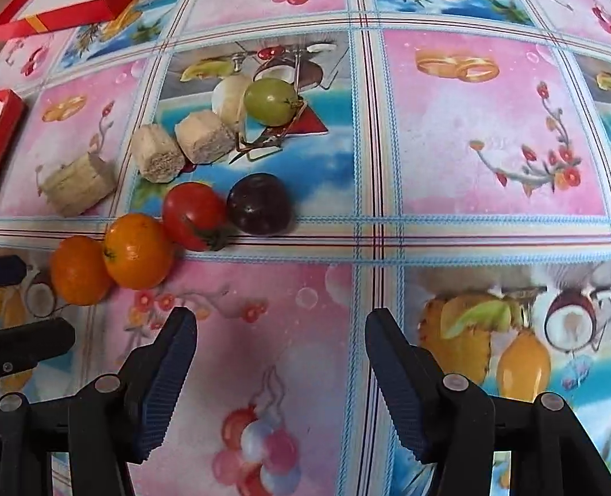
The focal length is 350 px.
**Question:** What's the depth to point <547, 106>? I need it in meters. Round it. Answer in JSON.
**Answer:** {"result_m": 0.16}

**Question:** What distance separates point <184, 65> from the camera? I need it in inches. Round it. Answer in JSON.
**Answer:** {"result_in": 8}

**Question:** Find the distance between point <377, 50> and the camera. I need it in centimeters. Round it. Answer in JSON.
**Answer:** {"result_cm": 19}

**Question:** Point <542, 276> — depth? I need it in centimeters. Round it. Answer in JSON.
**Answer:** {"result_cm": 14}

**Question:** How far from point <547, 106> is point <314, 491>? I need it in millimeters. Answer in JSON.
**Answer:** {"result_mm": 236}

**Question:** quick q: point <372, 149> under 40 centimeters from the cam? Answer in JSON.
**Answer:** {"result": true}

